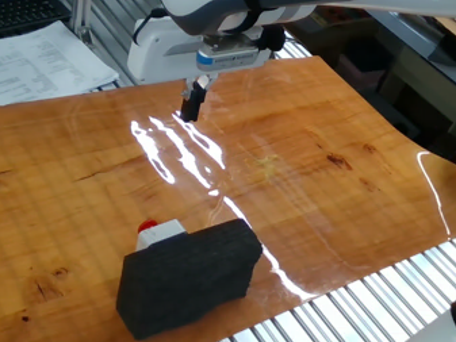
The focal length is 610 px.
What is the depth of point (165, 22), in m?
0.731
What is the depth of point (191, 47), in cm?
76.5
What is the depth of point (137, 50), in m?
0.742
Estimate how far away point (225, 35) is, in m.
0.769
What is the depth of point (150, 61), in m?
0.741
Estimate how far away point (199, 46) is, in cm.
77.1
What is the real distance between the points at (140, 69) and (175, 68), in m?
0.048
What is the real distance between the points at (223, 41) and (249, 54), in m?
0.071
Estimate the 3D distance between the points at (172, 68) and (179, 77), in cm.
2.1
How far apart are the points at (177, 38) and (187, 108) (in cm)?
13.5
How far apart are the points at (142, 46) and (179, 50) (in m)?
0.048
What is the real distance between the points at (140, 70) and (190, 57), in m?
0.068
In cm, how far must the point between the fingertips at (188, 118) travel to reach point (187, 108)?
2.7
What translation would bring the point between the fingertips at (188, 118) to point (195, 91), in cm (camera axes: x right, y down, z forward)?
1.3, -3.1, -4.5
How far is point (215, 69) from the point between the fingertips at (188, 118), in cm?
9.8
